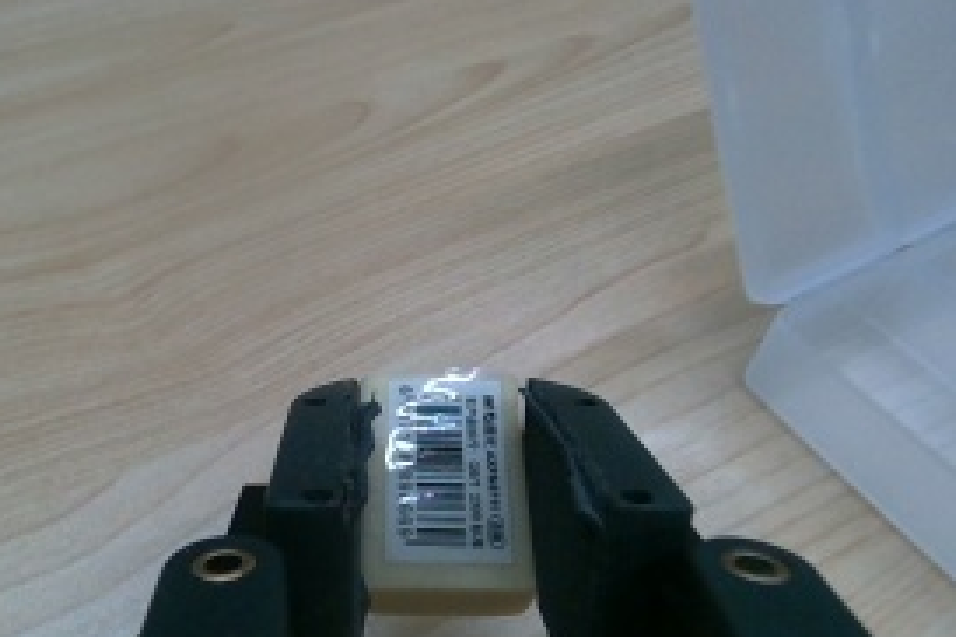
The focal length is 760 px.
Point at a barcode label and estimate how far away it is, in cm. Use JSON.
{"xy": [442, 453], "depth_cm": 9.2}
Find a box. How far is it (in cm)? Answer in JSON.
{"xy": [912, 96], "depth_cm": 16.7}
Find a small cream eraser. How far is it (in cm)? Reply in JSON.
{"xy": [446, 537], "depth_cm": 8.5}
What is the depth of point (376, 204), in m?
0.20
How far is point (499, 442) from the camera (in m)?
0.09
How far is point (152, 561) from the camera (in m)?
0.14
